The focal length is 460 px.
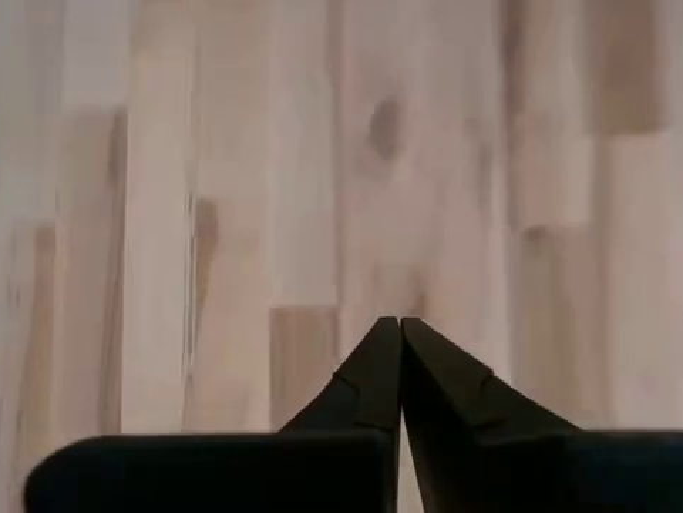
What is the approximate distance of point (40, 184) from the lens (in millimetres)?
283

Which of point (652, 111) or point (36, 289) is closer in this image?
point (652, 111)

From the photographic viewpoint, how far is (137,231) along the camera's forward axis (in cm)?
27.3

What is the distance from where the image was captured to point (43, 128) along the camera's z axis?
11.22 inches

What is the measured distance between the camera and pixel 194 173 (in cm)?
27.1

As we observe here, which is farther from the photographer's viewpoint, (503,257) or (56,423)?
(56,423)

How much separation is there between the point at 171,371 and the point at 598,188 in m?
0.257

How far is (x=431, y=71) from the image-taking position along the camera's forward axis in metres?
0.257

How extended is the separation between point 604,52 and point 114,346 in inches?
12.66

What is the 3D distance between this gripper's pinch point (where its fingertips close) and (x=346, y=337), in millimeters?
147

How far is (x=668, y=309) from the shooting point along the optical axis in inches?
9.17

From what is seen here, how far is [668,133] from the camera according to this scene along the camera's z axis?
239 millimetres

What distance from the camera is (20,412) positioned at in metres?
0.274

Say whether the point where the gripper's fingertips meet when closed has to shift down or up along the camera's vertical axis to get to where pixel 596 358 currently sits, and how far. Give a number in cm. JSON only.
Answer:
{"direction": "down", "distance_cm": 3.5}

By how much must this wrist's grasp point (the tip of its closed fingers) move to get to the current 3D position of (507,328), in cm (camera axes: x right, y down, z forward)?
(7.4, 2.0, 13.4)

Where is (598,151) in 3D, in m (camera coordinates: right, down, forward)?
(0.139, -0.057, 0.243)

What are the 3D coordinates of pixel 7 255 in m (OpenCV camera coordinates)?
(-0.200, 0.000, 0.282)

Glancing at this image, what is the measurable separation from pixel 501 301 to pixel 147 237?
20.4 centimetres

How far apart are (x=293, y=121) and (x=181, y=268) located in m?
0.106

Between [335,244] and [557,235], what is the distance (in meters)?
0.120

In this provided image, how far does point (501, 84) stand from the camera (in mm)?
252

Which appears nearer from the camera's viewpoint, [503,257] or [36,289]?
[503,257]

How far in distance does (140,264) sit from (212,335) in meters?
0.060

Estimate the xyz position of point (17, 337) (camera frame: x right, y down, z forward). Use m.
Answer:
(-0.191, 0.048, 0.278)

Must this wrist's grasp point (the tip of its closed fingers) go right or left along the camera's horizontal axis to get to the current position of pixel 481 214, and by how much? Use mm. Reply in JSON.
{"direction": "right", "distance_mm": 61}
